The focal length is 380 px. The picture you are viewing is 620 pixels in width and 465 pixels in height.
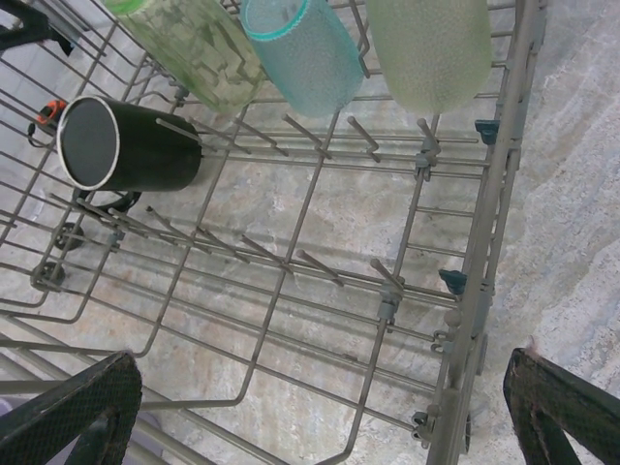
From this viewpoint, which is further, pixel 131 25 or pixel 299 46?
pixel 131 25

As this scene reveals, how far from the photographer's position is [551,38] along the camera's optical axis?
0.319 meters

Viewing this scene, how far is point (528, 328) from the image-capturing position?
0.248 meters

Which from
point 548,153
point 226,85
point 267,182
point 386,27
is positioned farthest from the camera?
point 267,182

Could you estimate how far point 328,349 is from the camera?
0.299 m

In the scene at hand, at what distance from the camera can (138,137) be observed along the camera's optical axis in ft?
1.039

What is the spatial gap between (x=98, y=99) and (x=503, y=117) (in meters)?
0.305

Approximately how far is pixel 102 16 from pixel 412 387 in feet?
2.764

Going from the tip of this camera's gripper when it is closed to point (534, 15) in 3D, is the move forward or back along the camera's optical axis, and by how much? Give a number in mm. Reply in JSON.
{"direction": "forward", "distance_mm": 53}

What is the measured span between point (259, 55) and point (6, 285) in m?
0.489

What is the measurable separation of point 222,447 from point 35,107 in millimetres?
748

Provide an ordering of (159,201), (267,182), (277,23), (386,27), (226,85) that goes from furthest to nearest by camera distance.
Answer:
(159,201)
(267,182)
(226,85)
(277,23)
(386,27)

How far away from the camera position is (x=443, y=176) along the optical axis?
1.023 feet

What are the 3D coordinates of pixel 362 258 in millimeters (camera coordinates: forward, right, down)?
(315, 41, 21)

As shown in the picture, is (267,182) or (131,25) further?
(267,182)

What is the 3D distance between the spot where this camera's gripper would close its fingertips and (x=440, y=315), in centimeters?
20.1

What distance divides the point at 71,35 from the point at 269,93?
0.616m

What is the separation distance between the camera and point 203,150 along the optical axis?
444mm

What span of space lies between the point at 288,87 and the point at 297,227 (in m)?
0.113

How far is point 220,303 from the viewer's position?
14.04 inches

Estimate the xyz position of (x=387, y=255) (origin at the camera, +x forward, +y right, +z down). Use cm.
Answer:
(30.7, 5.9, 1.8)

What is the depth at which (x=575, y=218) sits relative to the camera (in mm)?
261

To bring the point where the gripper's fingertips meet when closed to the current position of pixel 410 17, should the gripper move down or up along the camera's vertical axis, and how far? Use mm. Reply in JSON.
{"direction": "up", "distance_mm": 154}

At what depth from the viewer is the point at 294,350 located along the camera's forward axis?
31.0cm

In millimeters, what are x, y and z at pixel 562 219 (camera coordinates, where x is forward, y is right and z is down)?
(264, 175, -10)

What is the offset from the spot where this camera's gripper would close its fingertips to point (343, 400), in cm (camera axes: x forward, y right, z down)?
(15.6, 1.8, 7.7)
